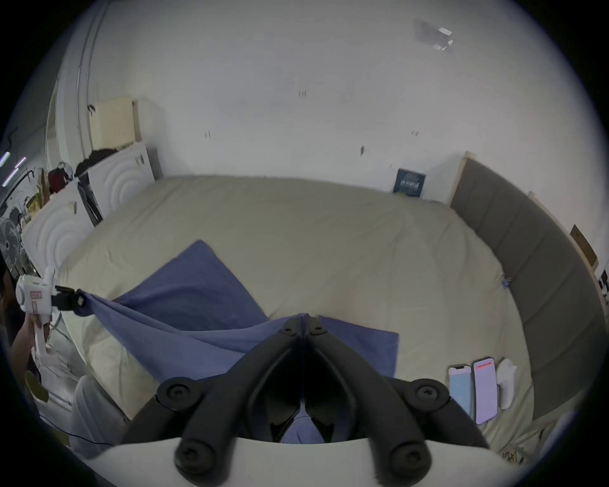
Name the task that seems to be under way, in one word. folding
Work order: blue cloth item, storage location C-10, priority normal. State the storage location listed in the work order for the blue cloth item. C-10
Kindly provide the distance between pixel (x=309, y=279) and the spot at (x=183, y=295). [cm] 30.9 cm.
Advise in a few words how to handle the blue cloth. grip the corners and lift gently
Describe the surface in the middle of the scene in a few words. a bed with a beige sheet
